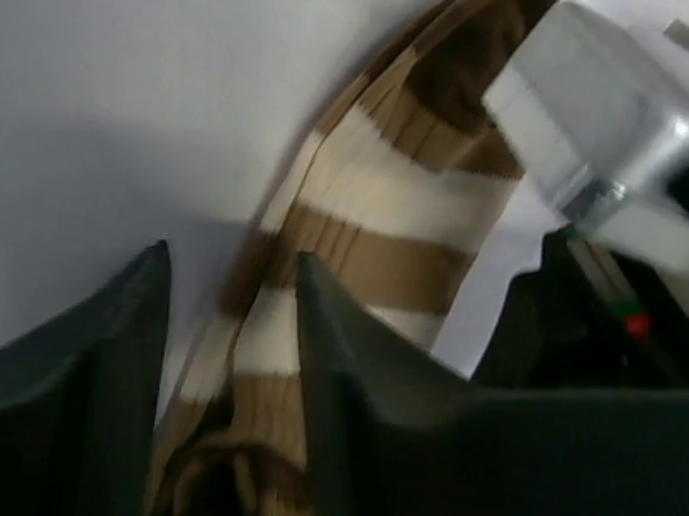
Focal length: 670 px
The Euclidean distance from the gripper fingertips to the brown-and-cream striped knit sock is 2.2 inches.
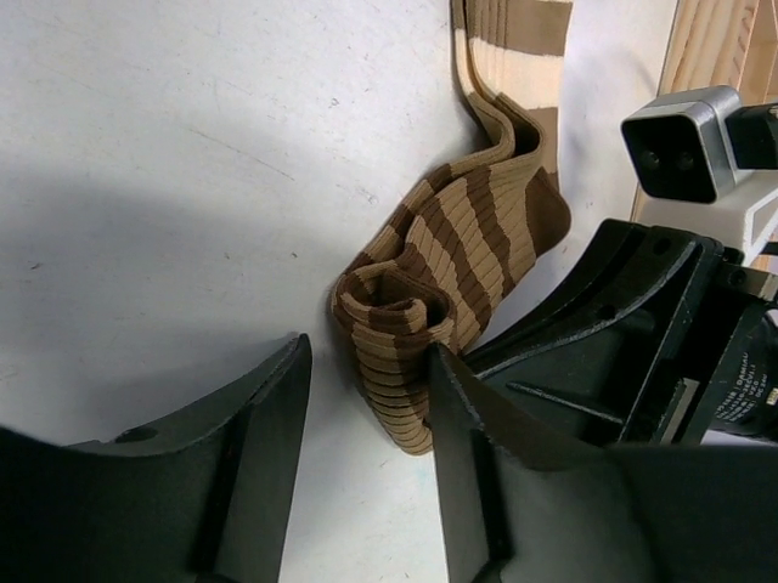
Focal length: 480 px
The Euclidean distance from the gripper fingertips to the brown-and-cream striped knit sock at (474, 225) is 3.0 inches.
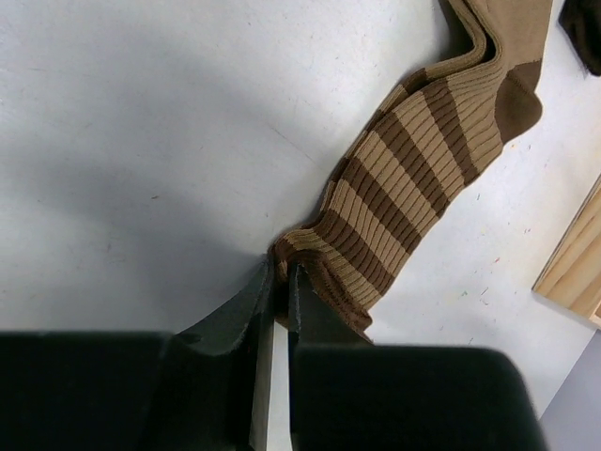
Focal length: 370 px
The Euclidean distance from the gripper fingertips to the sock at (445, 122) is 3.9 inches.
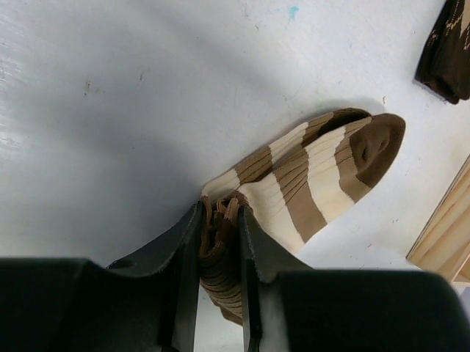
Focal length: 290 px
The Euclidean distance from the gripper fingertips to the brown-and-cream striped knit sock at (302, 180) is 2.4 inches.
